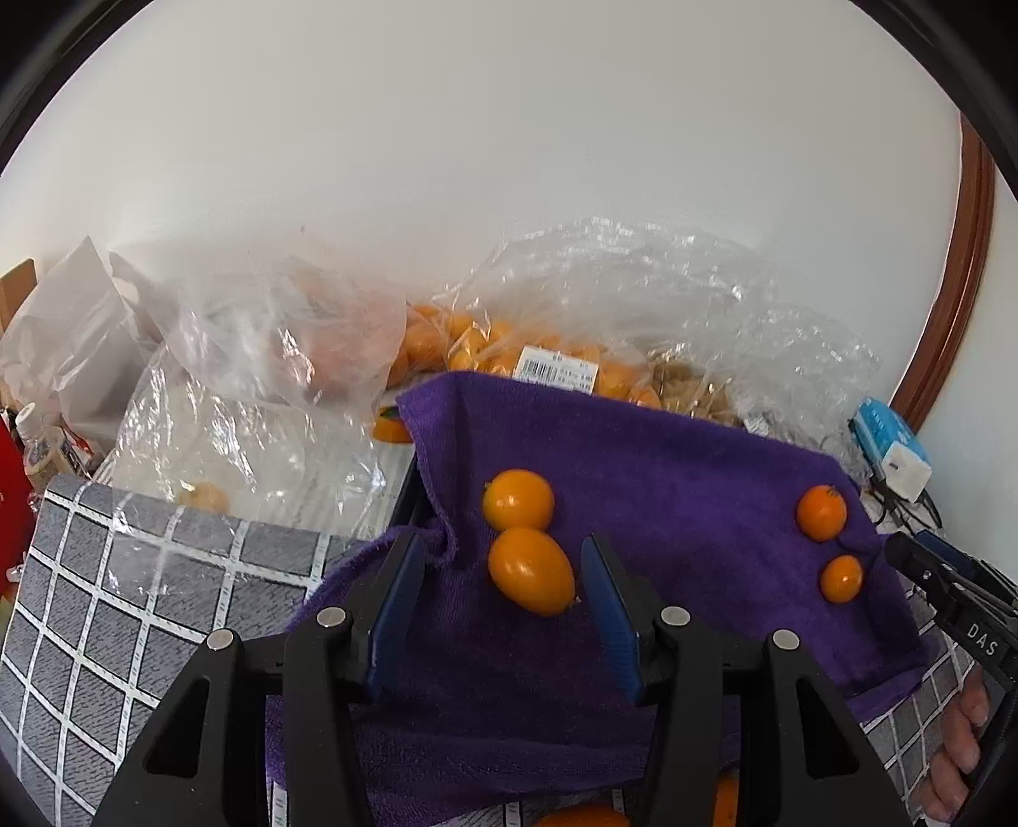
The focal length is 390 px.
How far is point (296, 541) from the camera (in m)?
0.161
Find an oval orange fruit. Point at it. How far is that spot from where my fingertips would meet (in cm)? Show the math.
Where the fingertips would meet: pixel (502, 543), depth ≈ 13.1 cm
Oval orange fruit: pixel (528, 567), depth ≈ 14.5 cm
Forward = object depth − fingertip depth = 14.5 − 13.1 = 1.4 cm
Right of the fingertips ≈ 1.0 cm
Down from the fingertips ≈ 1.3 cm
Distance = √(forward² + right² + down²) = √(1.4² + 1.0² + 1.3²) = 2.2 cm
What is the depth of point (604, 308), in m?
0.297
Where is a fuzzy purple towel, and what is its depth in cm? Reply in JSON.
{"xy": [503, 705], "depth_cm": 12.4}
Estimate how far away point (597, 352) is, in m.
0.288
